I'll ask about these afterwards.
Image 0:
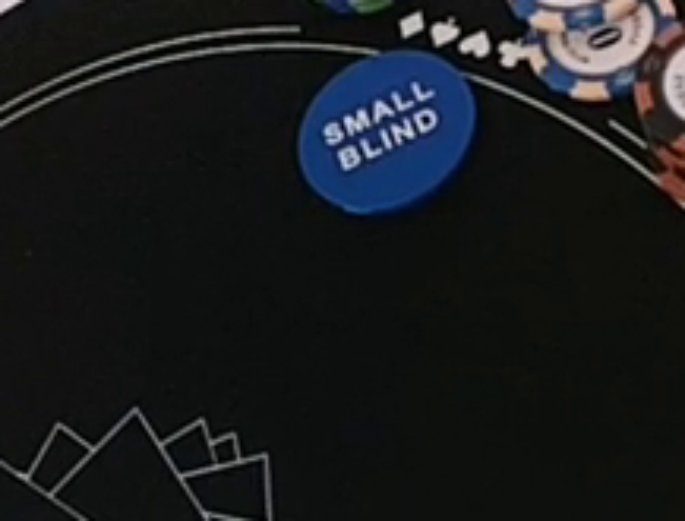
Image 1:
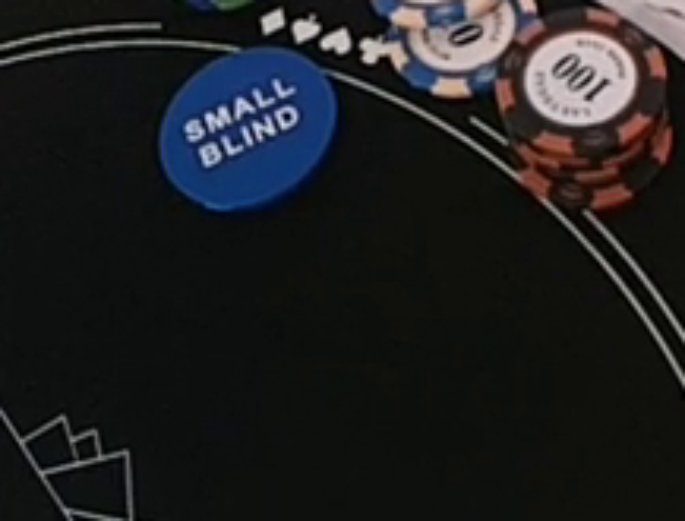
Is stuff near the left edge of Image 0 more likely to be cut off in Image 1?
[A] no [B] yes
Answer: [B]
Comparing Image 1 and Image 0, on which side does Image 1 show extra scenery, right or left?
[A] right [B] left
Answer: [A]
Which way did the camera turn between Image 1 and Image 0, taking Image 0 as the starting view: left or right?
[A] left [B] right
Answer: [B]
